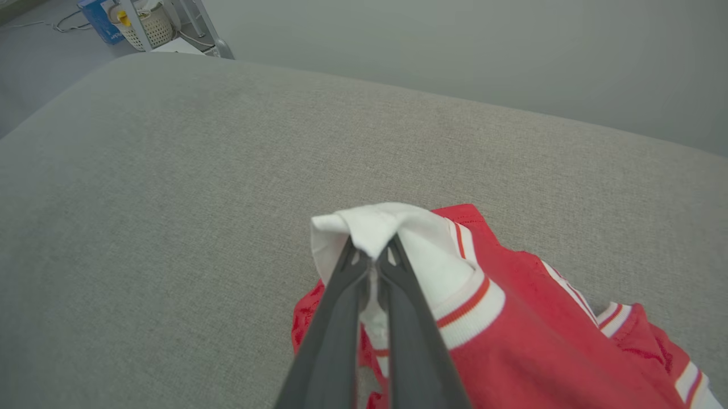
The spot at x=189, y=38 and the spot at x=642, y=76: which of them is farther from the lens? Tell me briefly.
It's the spot at x=189, y=38.
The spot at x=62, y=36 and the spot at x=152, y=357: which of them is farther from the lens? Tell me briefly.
It's the spot at x=62, y=36.
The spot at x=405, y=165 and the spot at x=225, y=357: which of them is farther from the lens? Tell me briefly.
It's the spot at x=405, y=165.
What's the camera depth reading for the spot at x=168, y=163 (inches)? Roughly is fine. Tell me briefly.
Around 12 in.
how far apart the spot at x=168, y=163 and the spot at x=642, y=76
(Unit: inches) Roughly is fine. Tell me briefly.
About 24 in.
